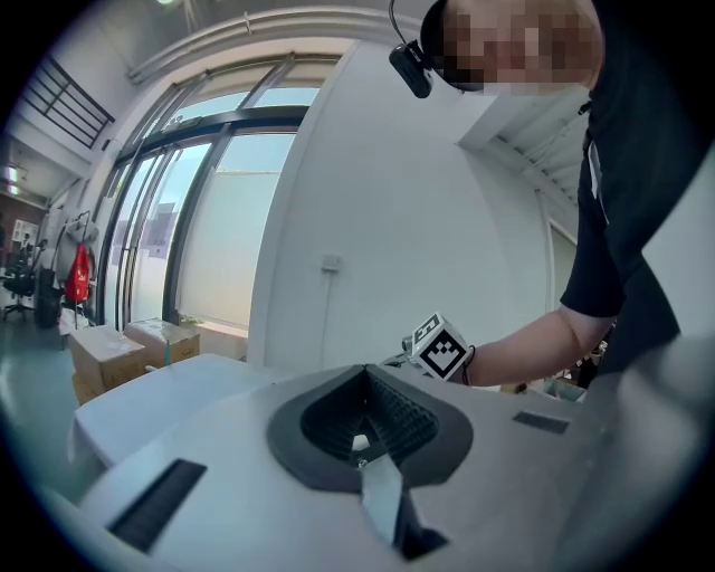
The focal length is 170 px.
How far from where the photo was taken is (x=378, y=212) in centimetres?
90.7

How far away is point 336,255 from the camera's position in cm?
85.9

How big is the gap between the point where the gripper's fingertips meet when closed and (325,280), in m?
0.760

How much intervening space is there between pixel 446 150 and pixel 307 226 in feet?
4.009

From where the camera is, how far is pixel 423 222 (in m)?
0.945

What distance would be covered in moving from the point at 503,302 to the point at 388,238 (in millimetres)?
970

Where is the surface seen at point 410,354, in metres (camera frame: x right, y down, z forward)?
(0.084, 0.117, 0.262)

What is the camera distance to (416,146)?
98.7 centimetres

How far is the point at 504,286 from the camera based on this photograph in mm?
1017

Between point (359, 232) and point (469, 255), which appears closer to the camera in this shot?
point (359, 232)

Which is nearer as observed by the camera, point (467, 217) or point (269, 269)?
point (269, 269)

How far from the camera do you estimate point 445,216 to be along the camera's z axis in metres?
0.973

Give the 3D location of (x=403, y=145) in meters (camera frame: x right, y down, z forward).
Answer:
(0.308, -0.979, 0.971)

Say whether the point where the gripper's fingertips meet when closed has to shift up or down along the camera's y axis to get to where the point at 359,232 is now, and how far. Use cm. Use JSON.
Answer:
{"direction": "up", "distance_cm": 33.1}

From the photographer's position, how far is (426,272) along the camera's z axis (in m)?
0.926

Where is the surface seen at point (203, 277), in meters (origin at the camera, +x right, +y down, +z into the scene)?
(-1.251, -0.055, 1.068)

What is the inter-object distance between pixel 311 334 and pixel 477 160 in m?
1.842

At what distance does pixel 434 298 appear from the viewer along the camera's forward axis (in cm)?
92.3

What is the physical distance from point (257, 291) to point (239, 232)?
27.23 inches

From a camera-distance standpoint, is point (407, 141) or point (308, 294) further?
point (407, 141)

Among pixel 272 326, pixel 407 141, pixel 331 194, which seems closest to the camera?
pixel 272 326

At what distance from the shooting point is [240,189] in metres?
1.140

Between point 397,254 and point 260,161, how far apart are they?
1.460 meters

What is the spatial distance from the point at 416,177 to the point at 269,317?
47.78 inches

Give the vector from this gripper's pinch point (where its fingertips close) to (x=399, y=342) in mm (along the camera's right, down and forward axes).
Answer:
(206, 262, 766)

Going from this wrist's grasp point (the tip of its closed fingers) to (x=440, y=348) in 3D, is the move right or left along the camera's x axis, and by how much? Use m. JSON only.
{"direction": "right", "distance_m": 0.105}

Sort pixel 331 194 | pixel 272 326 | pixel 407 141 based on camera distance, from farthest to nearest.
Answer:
pixel 407 141, pixel 331 194, pixel 272 326
